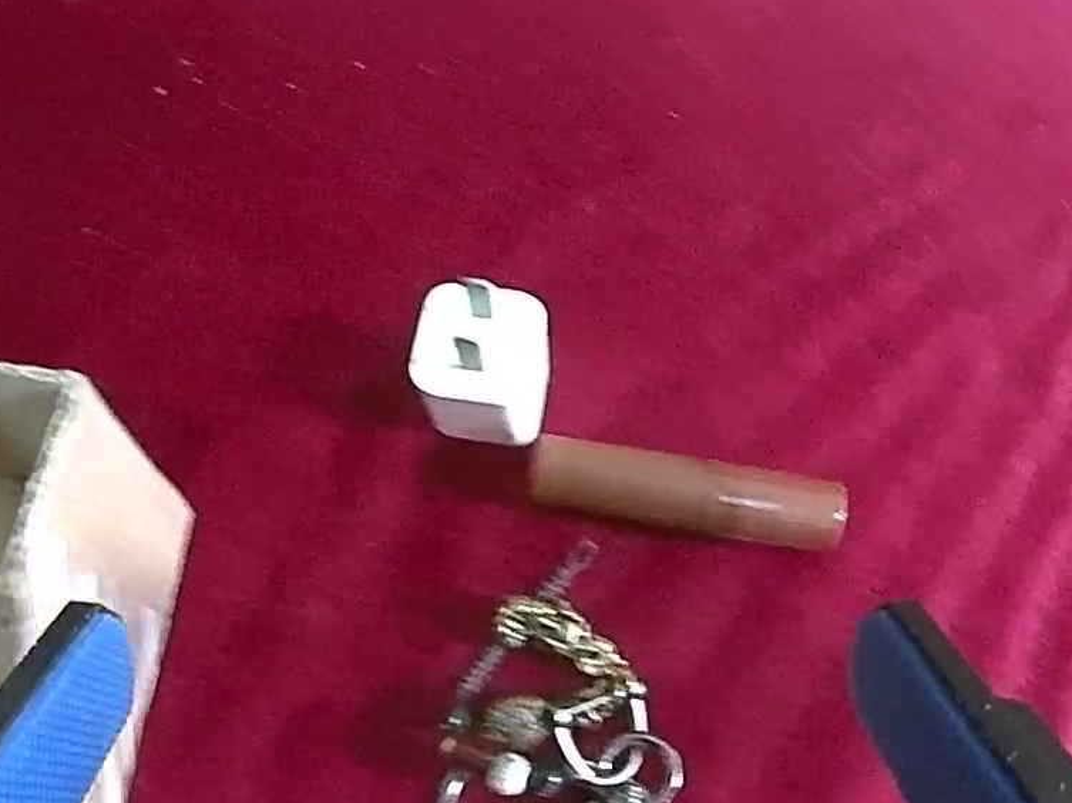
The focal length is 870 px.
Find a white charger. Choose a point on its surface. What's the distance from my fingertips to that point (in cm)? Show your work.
Where the fingertips would meet: at (506, 590), depth ≈ 12.9 cm
White charger: at (479, 348), depth ≈ 18.9 cm
Ahead = object depth - fingertip depth = 18.9 - 12.9 = 6.0 cm
Right of the fingertips ≈ -0.5 cm
Down from the fingertips ≈ -3.7 cm
Total distance = √(ahead² + right² + down²) = √(6.0² + (-0.5)² + (-3.7)²) = 7.1 cm
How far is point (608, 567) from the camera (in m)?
0.196
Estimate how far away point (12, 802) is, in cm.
7.2
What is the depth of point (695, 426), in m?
0.211
